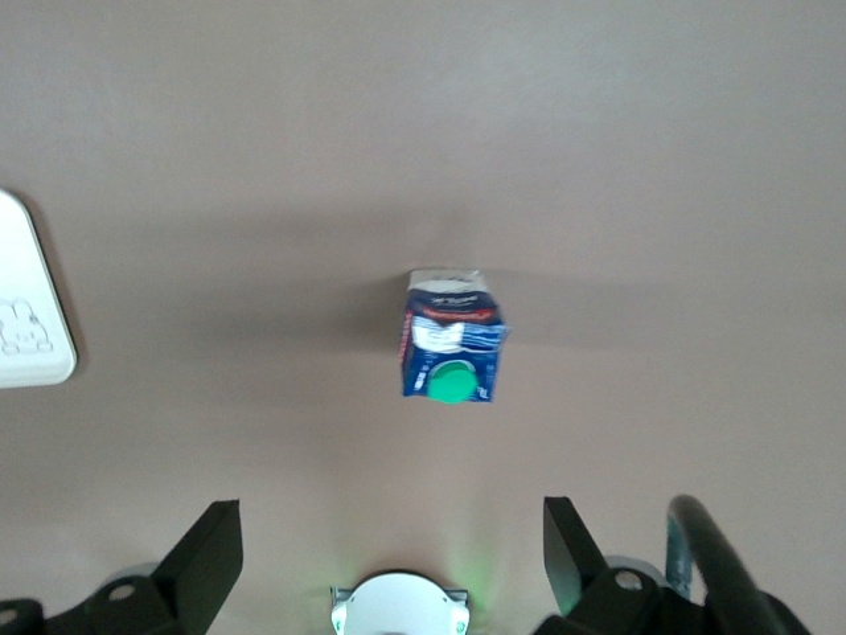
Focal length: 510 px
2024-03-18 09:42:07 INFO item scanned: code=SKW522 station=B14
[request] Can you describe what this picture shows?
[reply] A small blue carton with a green cap sits on a plain light surface, with black gripper parts along the bottom edge and the corner of a white object with a bunny-like drawing at the left.
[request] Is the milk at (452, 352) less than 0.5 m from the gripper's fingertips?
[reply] yes
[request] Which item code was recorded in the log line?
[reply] SKW522
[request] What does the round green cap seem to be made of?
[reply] Plastic, by the look of it
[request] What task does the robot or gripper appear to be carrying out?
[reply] It seems to be positioning its open gripper to pick up a small item from the surface.
